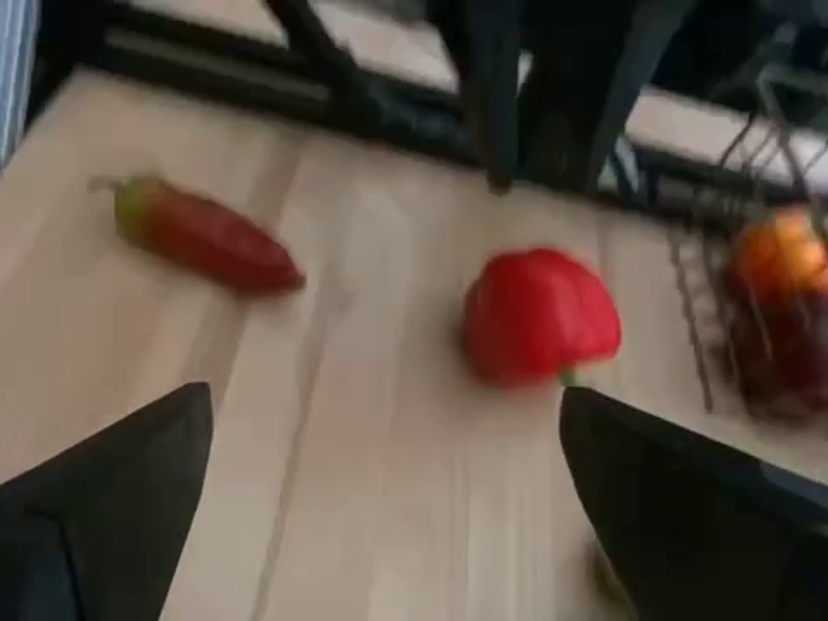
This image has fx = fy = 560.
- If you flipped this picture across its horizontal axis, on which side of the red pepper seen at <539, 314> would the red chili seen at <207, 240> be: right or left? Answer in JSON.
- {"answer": "left"}
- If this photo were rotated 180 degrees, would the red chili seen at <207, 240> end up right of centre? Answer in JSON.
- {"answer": "yes"}
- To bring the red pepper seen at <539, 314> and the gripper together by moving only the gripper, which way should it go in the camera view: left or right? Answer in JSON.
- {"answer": "right"}
